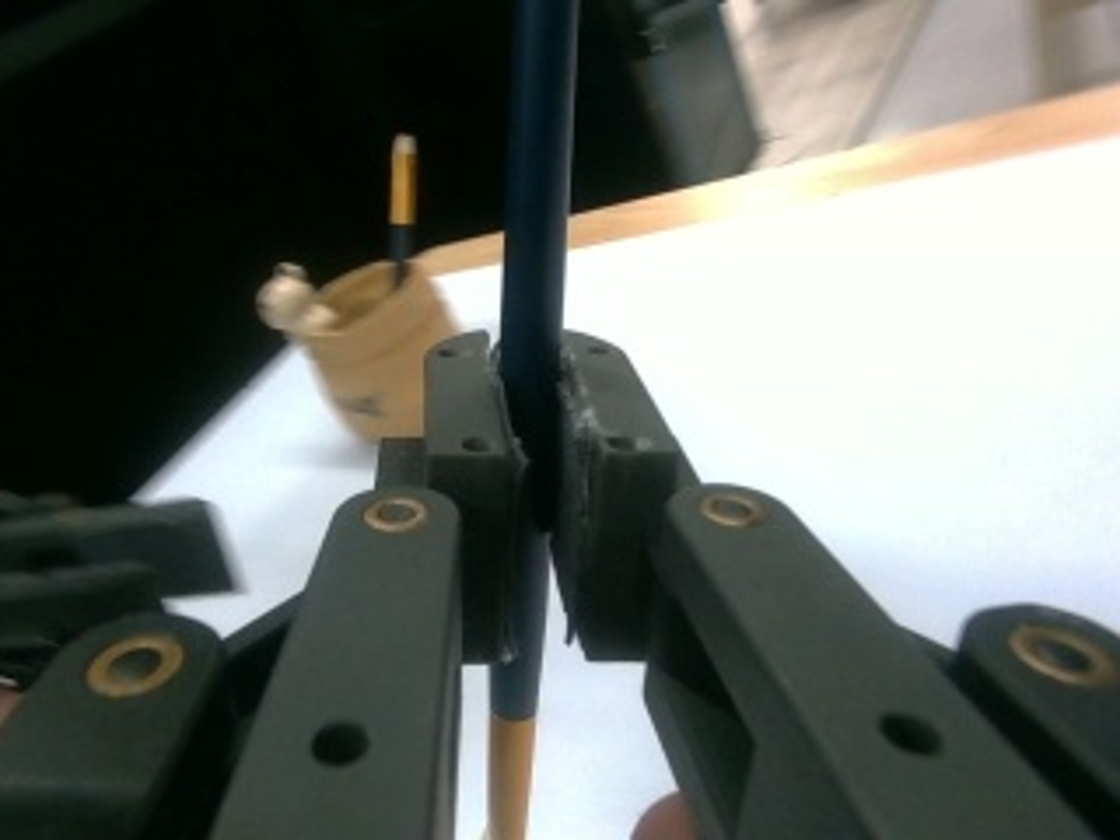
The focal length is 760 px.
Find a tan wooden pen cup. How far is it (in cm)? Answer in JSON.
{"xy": [379, 337], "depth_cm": 36.1}
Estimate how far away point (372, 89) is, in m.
1.302
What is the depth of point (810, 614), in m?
0.060
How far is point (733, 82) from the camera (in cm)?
190.3
